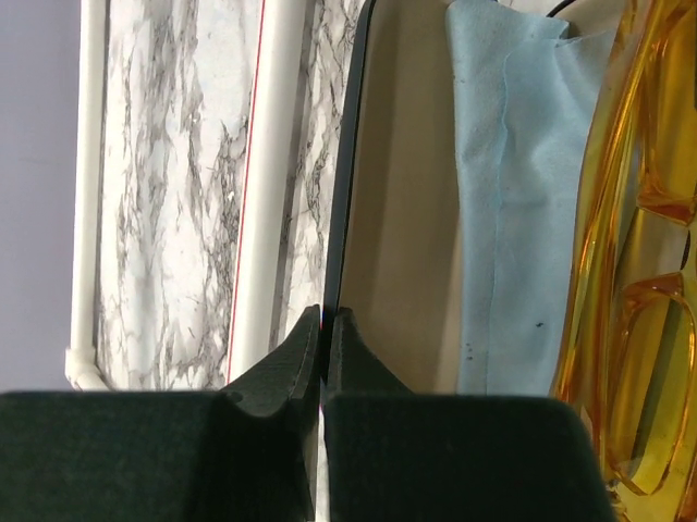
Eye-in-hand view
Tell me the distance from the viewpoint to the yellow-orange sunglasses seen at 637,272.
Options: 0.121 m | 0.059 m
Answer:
0.121 m
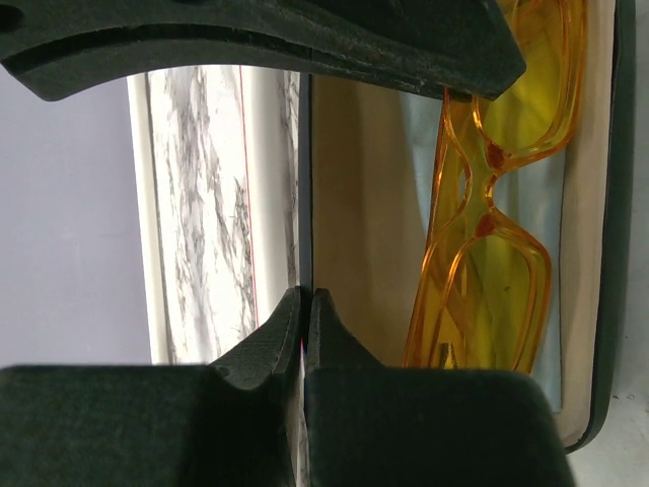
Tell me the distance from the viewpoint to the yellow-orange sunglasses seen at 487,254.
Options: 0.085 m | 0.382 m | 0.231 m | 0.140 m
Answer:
0.140 m
